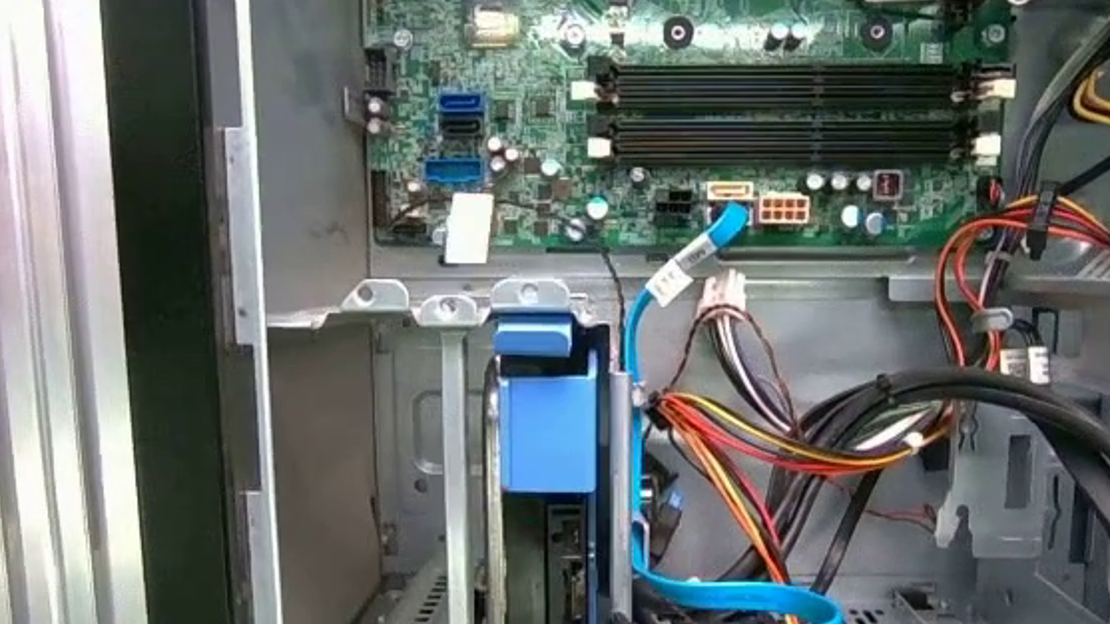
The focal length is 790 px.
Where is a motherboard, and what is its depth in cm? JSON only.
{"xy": [606, 60], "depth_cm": 28.7}
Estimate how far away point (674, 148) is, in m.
0.30
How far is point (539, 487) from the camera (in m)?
0.18
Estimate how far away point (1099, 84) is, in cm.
31.1
